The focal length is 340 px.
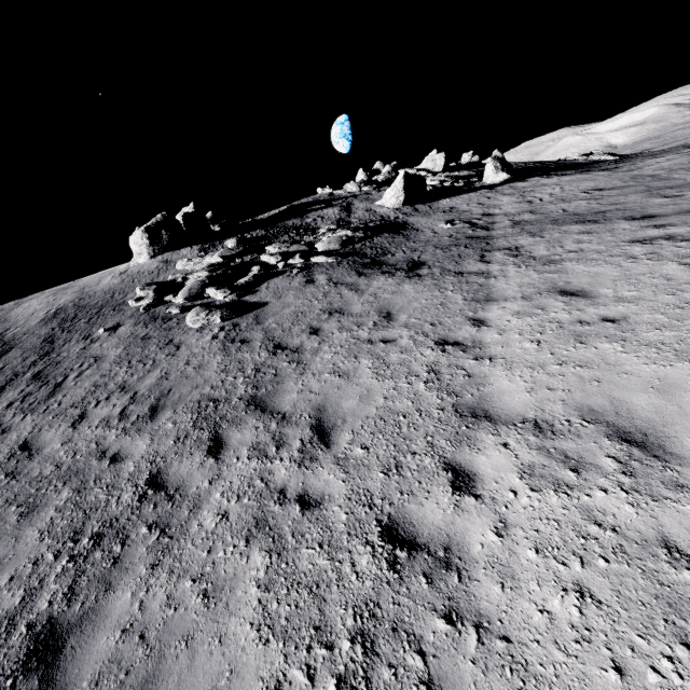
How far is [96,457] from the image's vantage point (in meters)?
6.57

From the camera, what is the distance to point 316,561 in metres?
3.86

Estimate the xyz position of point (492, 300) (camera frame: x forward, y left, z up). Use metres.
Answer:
(8.22, -3.51, 1.07)

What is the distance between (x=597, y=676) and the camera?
8.07 feet

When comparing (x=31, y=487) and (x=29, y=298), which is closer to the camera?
(x=31, y=487)

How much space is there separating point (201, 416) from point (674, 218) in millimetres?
12586

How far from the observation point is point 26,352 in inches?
484

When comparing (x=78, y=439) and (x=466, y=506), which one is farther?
(x=78, y=439)

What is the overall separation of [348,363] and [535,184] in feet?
67.6

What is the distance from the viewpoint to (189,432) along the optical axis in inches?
260

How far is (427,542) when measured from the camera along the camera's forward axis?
3691 mm

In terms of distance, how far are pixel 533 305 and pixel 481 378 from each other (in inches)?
106

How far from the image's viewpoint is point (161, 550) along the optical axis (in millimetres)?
4559

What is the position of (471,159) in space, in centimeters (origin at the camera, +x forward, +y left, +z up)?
(4825, -1772, 2601)

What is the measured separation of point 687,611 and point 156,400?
342 inches

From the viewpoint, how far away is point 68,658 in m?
3.65

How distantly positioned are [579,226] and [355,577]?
1184cm

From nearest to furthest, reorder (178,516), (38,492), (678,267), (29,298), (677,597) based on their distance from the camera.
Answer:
(677,597) → (178,516) → (38,492) → (678,267) → (29,298)

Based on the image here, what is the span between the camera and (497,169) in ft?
84.3

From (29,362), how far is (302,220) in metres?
15.7

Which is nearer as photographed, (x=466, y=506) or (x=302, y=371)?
(x=466, y=506)

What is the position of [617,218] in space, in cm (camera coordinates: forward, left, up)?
(1045, -825, 384)

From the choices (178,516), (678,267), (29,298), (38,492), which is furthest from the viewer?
(29,298)
